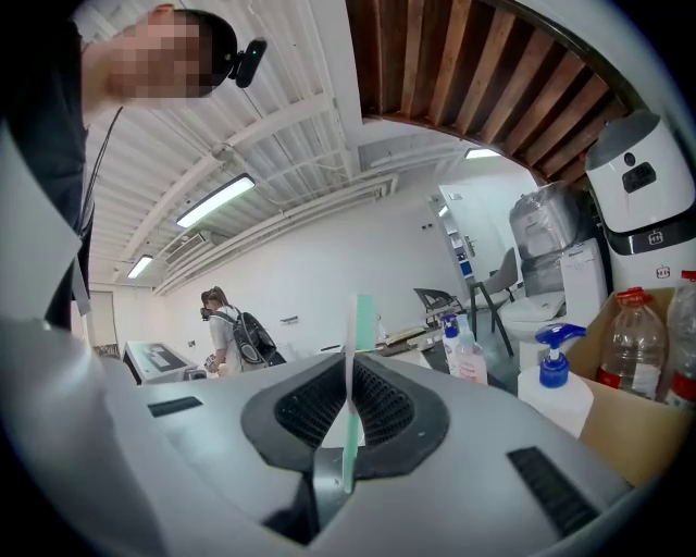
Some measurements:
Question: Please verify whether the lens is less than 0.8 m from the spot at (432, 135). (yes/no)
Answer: No.

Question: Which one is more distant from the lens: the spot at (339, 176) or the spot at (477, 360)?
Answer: The spot at (339, 176).

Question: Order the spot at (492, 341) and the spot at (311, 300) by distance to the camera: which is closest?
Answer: The spot at (492, 341).

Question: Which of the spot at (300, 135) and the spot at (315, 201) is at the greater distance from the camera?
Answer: The spot at (315, 201).

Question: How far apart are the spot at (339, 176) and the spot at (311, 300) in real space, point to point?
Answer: 1.99 m.

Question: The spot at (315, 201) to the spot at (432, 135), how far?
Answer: 1.95 m.

